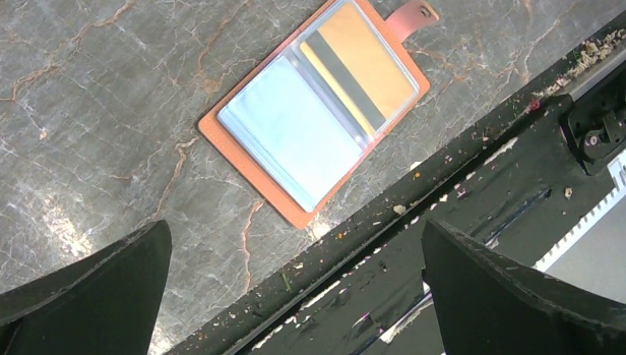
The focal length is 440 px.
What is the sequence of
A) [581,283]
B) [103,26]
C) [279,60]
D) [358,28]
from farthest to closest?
1. [581,283]
2. [358,28]
3. [279,60]
4. [103,26]

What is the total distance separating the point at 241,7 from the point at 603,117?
0.348m

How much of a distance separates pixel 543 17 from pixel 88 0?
1.234ft

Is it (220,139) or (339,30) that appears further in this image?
(339,30)

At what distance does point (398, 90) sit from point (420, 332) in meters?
0.198

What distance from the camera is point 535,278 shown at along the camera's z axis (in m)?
0.094

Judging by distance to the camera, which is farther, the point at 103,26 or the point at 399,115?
the point at 399,115

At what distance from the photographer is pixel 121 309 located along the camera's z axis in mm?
106

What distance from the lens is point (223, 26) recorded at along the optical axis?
294mm

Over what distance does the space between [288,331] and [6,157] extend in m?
0.216

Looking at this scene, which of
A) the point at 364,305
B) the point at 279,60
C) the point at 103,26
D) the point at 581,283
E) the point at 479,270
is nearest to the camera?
the point at 479,270

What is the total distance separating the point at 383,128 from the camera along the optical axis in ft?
1.103

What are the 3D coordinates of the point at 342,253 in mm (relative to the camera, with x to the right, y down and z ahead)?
(24, 61, 356)

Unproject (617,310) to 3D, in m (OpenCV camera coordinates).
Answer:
(0.052, 0.023, 0.076)

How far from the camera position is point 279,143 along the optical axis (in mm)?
305

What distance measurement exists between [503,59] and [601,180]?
0.545 feet

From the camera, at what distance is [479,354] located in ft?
0.340

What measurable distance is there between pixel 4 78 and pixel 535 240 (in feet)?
1.413

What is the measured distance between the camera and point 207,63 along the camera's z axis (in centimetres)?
29.2

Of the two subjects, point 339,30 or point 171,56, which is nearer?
point 171,56

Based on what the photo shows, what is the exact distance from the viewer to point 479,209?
1.266 feet

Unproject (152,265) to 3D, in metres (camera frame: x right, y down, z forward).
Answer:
(-0.048, 0.026, 0.129)

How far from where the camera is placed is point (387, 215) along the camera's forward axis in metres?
0.372
